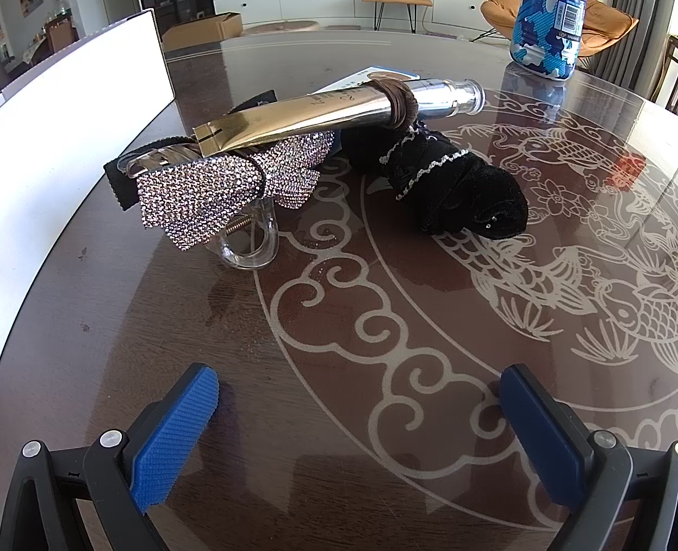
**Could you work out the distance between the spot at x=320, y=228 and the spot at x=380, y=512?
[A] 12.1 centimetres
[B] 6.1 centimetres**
A

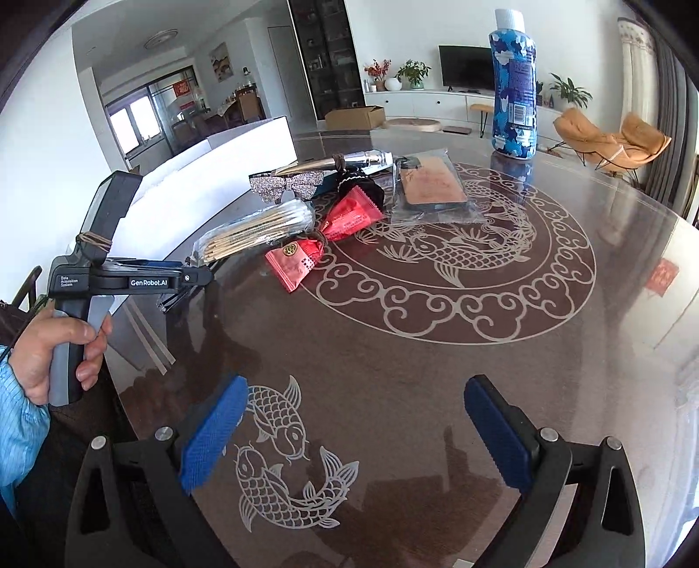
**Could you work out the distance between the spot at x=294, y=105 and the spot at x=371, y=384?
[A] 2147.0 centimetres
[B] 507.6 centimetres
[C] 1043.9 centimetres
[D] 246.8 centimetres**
B

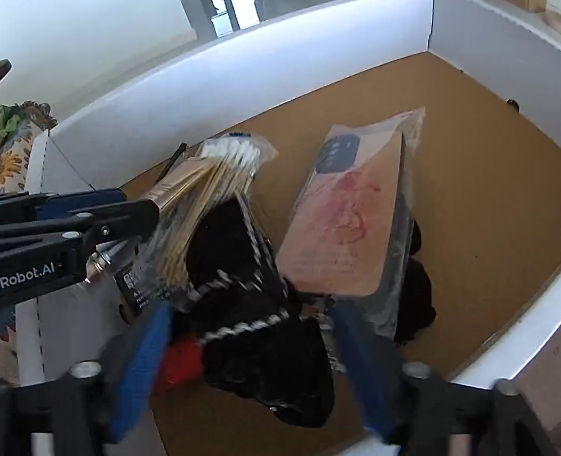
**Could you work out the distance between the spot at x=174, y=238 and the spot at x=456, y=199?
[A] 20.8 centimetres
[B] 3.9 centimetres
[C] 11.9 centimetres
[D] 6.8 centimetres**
A

